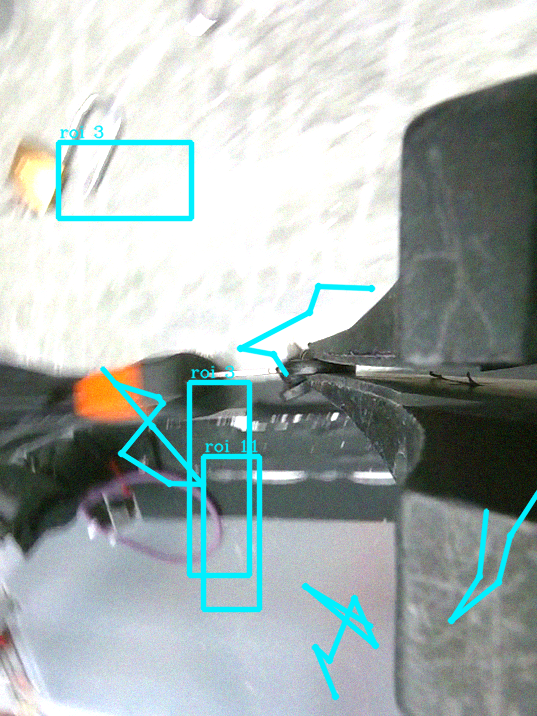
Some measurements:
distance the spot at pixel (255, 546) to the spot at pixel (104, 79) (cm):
50.1
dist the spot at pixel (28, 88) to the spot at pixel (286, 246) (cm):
30.8
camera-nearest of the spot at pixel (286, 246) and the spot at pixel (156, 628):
spot at pixel (286, 246)
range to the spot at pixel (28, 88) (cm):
43.3
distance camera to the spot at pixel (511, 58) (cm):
30.3
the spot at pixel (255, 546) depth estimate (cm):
49.5
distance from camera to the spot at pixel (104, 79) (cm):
40.5
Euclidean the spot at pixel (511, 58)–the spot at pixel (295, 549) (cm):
47.6
